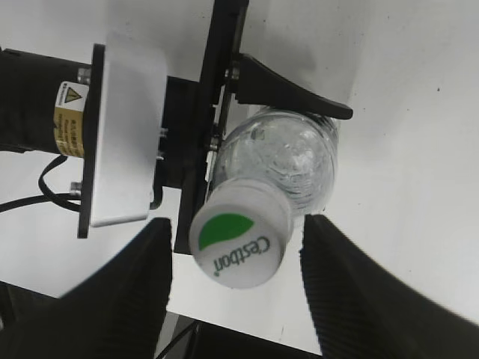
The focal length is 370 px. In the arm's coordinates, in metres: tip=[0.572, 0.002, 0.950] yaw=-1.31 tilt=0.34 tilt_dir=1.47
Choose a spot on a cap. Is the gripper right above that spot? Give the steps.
Cap: at (237, 244)
Spot straight below the gripper: (238, 242)
Gap right in the picture ≈ 0.000 m
Gap up in the picture ≈ -0.001 m
Picture right, in the arm's axes = (cos(yaw), sin(yaw)) = (cos(-1.31), sin(-1.31)) = (0.258, -0.966)
Picture up, in the arm's axes = (-sin(yaw), cos(yaw)) = (0.966, 0.258)
Move = gap right * picture right + gap up * picture up = 0.000 * (0.258, -0.966) + (-0.001) * (0.966, 0.258) = (-0.001, 0.000) m
Target = tip + move = (0.572, 0.002) + (-0.001, 0.000) = (0.571, 0.002) m
Distance to move = sqrt((-0.001)^2 + 0.000^2) = 0.001 m
Lined up (within 0.02 m)? 0.001 < 0.02, so yes
